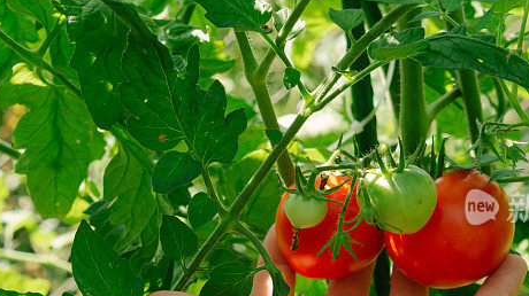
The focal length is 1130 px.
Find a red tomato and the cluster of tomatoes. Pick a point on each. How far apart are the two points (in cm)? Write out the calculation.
Red tomato: pixel (457, 233), depth ≈ 42.7 cm
Cluster of tomatoes: pixel (400, 224), depth ≈ 40.4 cm
Gap in the image plane ≈ 2.4 cm
Depth gap = 42.7 - 40.4 = 2.3 cm
Total distance = √(gap in the image plane² + depth gap²) = √(2.4² + 2.3²) = 3.3 cm
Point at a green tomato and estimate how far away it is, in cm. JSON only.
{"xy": [401, 199], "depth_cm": 39.9}
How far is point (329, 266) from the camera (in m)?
0.45
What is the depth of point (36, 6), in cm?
42.3
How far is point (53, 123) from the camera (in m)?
0.46
